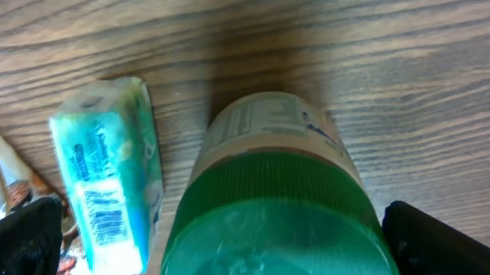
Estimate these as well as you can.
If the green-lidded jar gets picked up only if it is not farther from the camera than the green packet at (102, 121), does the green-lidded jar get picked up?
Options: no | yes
yes
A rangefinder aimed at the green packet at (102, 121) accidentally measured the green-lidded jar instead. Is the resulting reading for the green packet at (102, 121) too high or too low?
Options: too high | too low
too low
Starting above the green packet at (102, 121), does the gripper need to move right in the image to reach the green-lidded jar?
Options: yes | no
yes
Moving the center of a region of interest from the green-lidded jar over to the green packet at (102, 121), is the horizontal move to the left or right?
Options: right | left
left
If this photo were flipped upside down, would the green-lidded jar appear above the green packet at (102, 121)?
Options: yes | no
yes
